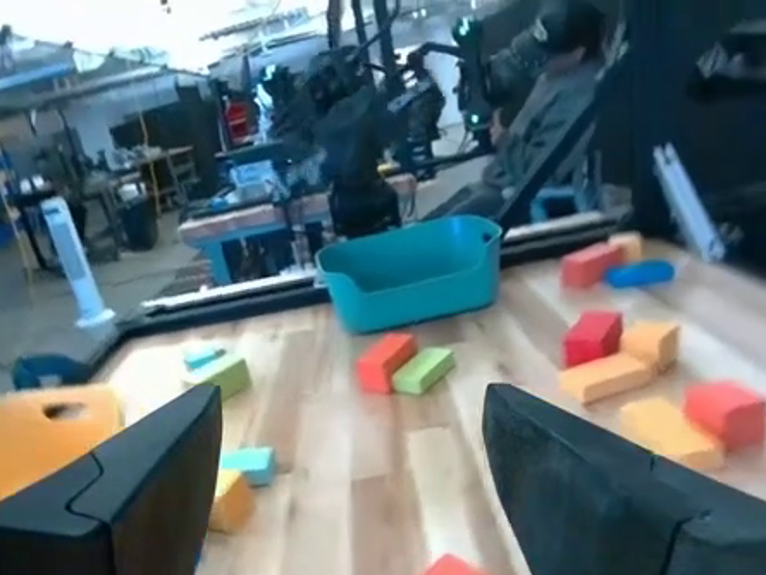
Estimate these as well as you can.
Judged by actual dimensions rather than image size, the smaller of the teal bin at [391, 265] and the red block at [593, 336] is the red block.
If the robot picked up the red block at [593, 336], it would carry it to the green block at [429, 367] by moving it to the left in the frame.
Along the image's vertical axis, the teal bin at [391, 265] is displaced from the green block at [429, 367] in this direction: up.
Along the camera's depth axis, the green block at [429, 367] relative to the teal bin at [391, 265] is closer.
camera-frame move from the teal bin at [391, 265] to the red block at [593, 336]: 0.12 meters right, 0.08 meters down and 0.27 meters back
